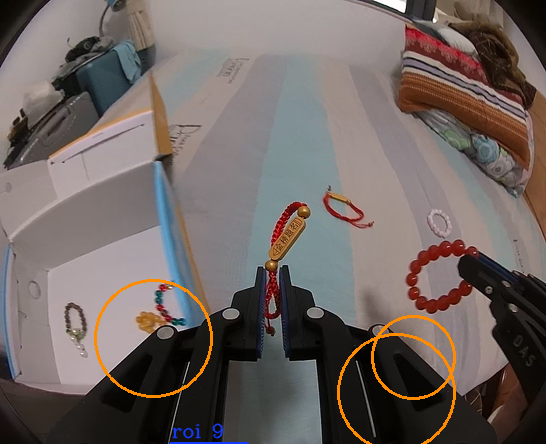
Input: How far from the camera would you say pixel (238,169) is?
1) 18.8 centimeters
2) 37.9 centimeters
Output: 2)
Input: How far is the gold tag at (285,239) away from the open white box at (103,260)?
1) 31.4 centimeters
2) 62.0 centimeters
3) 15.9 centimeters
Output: 1)
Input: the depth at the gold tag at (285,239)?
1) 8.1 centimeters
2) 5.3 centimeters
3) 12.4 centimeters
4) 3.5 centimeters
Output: 3)
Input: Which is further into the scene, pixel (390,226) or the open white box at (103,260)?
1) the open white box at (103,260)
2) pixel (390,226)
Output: 2)
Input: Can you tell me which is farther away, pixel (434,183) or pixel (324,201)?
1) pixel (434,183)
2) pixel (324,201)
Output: 1)
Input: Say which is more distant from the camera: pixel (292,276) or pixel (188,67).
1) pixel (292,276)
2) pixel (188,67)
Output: 2)
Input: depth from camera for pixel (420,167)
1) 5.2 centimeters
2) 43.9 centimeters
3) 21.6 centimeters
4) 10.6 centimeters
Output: 2)
